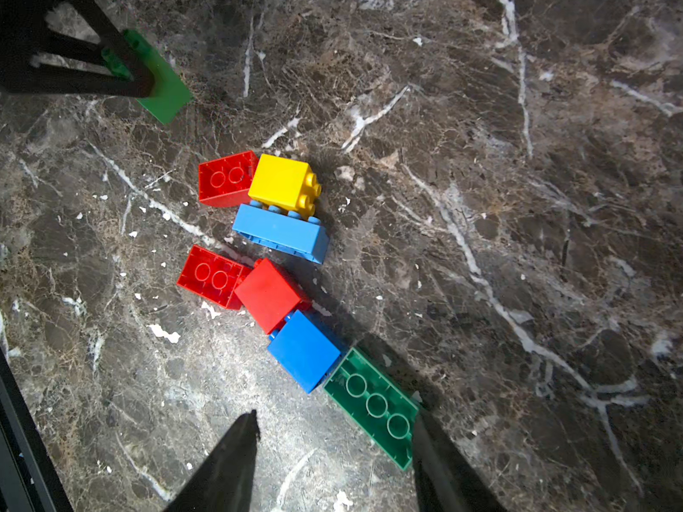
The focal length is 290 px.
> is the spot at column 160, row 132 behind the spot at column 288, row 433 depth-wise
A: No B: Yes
B
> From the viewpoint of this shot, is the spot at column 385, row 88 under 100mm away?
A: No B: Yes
A
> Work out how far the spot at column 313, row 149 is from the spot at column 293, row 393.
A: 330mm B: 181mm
B
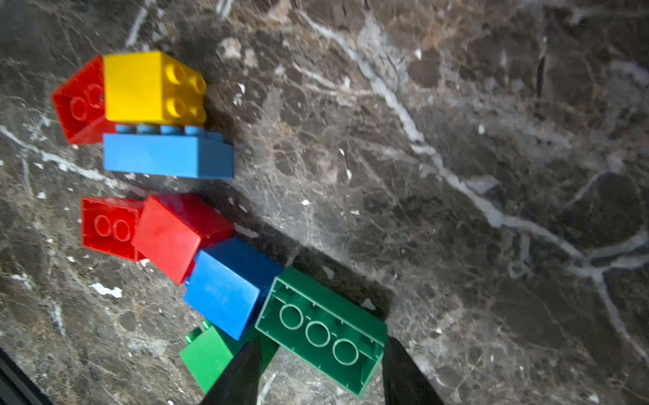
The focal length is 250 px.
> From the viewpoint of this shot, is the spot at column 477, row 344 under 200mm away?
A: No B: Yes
B
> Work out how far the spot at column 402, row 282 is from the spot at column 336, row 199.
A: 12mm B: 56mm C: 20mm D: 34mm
B
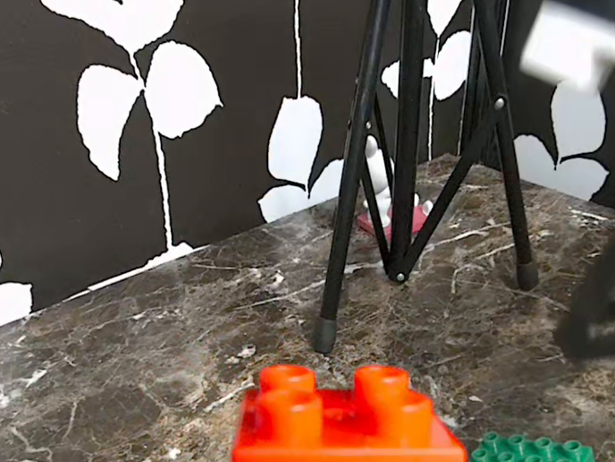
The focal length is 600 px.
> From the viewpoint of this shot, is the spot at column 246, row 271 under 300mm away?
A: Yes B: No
B
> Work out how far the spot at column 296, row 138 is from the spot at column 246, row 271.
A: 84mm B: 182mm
B
